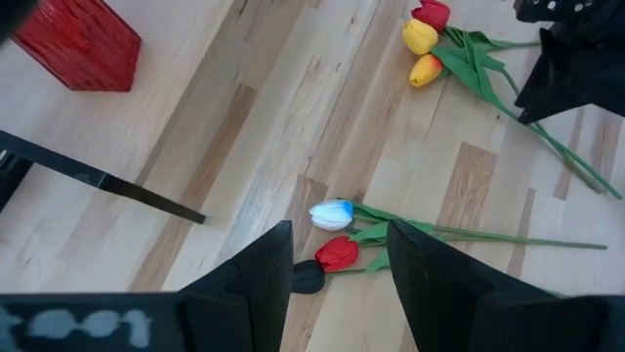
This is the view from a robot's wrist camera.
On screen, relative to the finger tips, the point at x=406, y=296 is lower.
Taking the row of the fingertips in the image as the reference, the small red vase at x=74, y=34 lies above it.
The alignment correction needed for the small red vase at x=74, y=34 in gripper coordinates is 17.1 centimeters left and 7.5 centimeters up.
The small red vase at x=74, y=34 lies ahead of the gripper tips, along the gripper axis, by 13.2 centimeters.
